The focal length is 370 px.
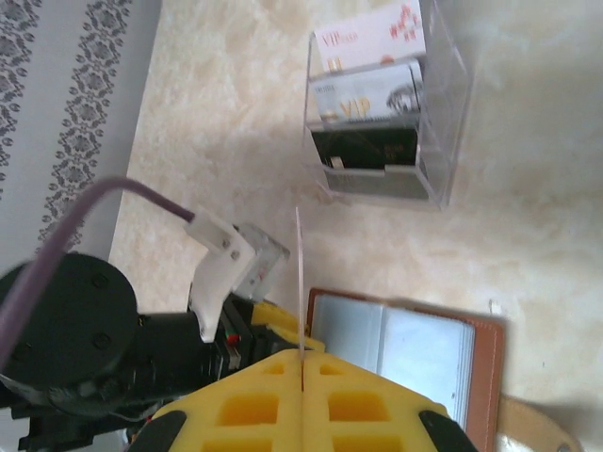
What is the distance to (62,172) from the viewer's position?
0.676 meters

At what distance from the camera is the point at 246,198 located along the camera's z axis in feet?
1.369

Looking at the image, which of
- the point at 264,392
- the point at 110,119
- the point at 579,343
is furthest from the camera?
the point at 110,119

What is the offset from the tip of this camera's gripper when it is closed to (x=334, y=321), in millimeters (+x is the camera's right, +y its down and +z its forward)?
(25, 38, 206)

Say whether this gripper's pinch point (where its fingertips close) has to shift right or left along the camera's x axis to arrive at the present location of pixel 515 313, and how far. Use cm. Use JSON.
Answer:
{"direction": "right", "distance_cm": 12.6}

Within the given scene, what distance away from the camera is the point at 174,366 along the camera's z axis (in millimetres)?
228

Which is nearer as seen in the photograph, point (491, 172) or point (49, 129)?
point (491, 172)

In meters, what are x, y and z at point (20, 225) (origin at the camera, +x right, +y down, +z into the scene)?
(-0.492, -0.008, 0.641)

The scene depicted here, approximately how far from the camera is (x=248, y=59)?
45.7cm

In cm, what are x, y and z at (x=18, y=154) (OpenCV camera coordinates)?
(-48.4, -12.8, 62.5)

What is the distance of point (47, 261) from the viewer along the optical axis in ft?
0.438

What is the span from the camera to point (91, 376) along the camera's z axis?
0.478ft

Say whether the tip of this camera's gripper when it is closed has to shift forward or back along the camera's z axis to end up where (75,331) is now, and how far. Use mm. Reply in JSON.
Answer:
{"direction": "forward", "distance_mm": 57}

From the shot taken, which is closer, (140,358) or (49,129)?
(140,358)

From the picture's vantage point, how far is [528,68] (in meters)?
0.231

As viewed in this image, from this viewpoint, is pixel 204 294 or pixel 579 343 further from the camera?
pixel 204 294

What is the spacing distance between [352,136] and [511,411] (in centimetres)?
19.9

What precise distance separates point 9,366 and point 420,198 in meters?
0.237

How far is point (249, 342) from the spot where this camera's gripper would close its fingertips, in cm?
15.7

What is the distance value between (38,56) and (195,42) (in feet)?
0.952

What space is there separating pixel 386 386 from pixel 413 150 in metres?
0.196

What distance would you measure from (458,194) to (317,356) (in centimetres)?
20.2

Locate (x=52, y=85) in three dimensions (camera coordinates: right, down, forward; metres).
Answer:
(-0.439, -0.255, 0.645)

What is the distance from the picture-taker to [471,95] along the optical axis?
9.99 inches

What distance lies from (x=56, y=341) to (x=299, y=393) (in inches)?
4.87

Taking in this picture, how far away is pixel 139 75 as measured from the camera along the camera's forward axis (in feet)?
2.427

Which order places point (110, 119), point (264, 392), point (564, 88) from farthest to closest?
point (110, 119)
point (564, 88)
point (264, 392)
